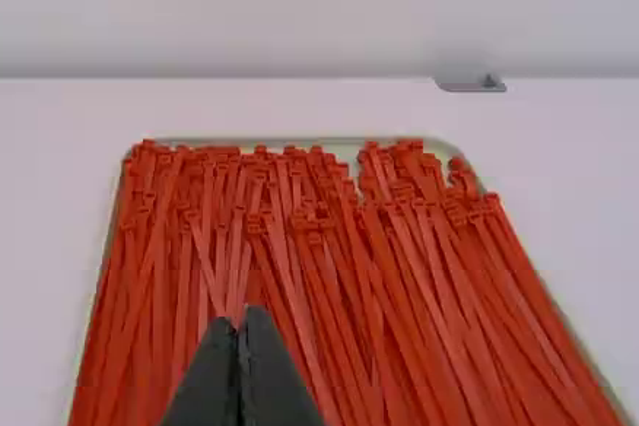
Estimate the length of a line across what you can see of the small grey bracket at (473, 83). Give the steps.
True size ≈ 6.6 cm
Edge pixels: (436, 83), (504, 83)
Size in pixels = 504 - 436 = 68 px
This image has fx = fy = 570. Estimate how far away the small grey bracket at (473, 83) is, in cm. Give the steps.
Depth = focal length * true size / size in pixels = 570 * 6.6 / 68 = 55.3 cm
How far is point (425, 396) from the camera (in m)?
0.270
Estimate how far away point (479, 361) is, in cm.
28.8
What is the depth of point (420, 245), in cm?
35.5
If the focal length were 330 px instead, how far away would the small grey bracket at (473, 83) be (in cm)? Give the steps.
Depth = focal length * true size / size in pixels = 330 * 6.6 / 68 = 32.0 cm
